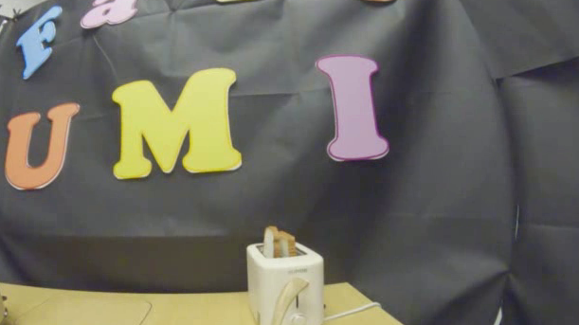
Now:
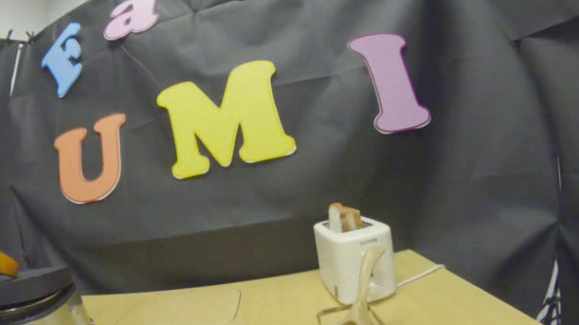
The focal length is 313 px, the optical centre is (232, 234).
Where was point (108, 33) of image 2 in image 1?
[85, 21]
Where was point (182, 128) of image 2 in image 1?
[131, 127]
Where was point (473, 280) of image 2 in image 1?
[406, 322]
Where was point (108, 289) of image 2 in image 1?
[33, 281]
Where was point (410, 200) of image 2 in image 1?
[353, 232]
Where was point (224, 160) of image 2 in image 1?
[166, 166]
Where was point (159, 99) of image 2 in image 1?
[115, 95]
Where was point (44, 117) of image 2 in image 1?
[4, 96]
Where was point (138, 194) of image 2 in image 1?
[77, 188]
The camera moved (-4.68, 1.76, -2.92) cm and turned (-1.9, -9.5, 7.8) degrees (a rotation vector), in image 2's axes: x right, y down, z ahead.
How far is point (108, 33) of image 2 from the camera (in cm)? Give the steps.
In image 1: (85, 21)
Lens distortion: too large to triangulate
Estimated depth ≈ 87.2 cm
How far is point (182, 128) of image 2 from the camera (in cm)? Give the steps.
In image 1: (131, 127)
Lens distortion: too large to triangulate
Estimated depth ≈ 83.6 cm
